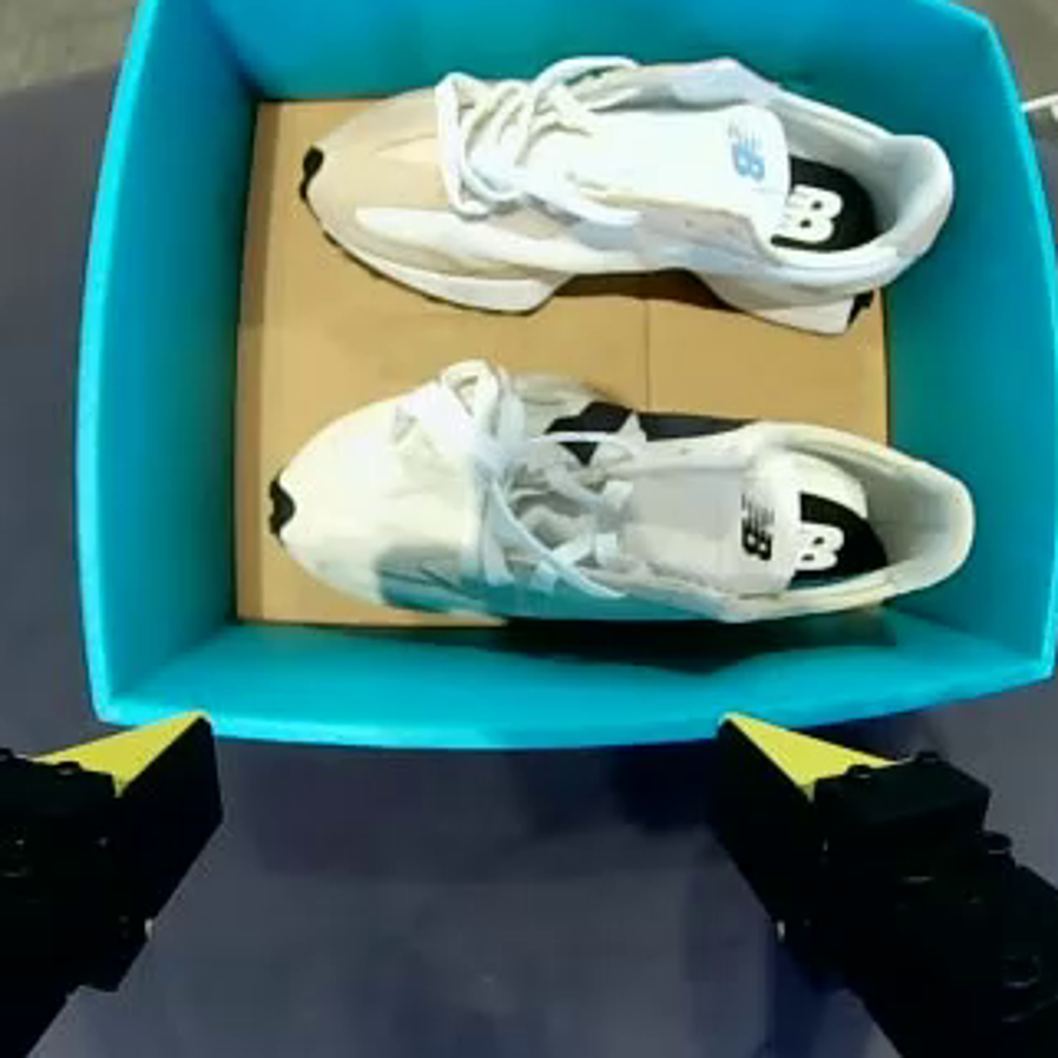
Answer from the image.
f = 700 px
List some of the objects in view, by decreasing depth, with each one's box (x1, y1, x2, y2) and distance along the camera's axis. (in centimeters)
1. white sneaker: [303, 59, 953, 333], 24.9 cm
2. white sneaker: [270, 363, 972, 623], 24.8 cm

